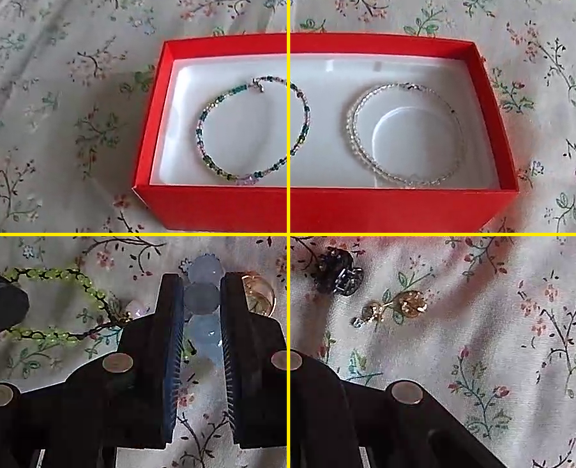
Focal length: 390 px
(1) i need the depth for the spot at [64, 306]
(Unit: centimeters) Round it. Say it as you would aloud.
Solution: Twenty centimetres
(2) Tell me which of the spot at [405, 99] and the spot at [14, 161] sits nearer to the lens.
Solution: The spot at [405, 99]
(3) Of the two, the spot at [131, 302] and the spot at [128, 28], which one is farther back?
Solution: The spot at [128, 28]
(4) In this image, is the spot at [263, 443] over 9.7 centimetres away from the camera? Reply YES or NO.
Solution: NO
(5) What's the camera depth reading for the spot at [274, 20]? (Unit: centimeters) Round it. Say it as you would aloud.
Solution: Twenty-six centimetres
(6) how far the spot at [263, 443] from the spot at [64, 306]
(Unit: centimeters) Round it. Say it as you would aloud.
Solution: Eighteen centimetres
